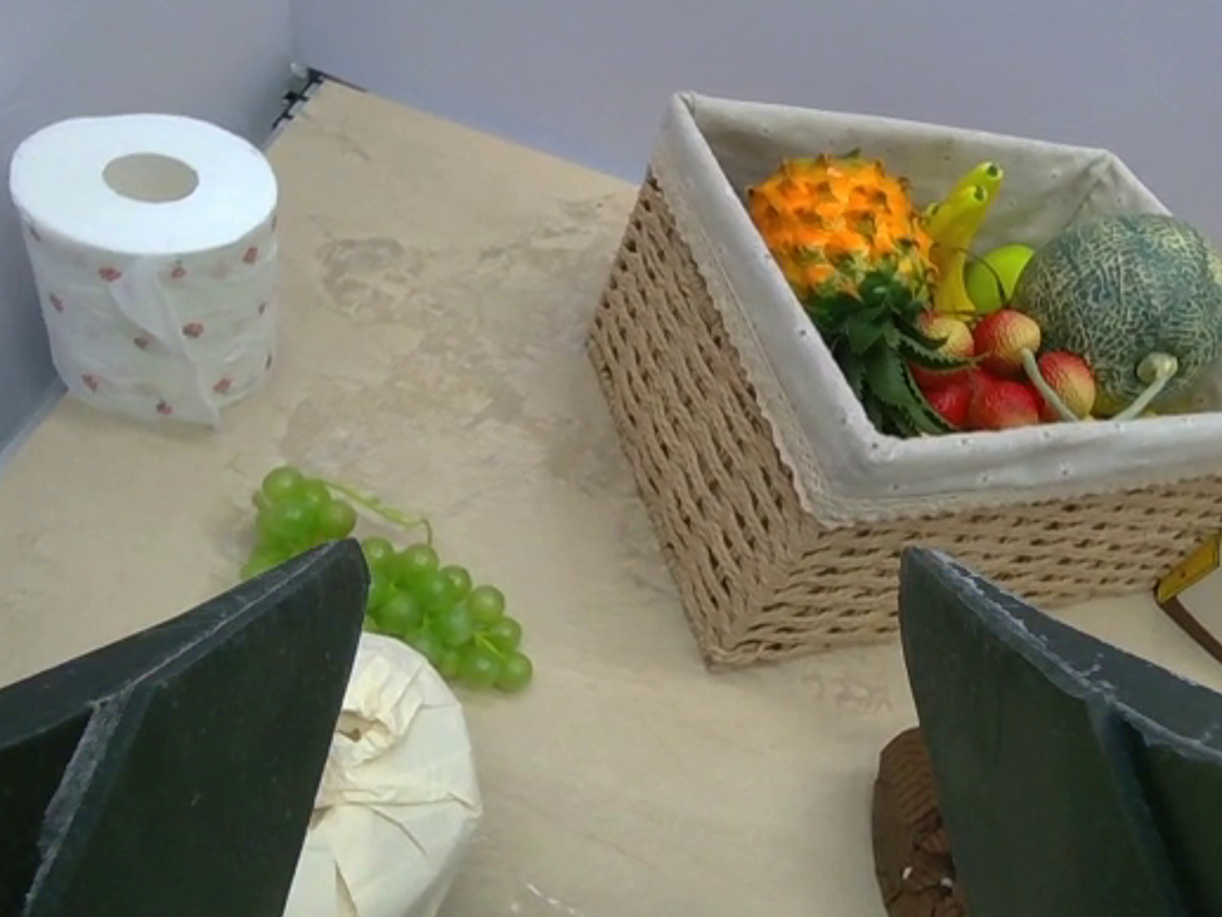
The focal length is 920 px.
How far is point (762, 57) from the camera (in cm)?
69.6
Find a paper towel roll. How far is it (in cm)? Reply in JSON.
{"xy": [147, 211], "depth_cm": 41.0}
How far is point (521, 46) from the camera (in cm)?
70.7
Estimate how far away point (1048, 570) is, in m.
0.534
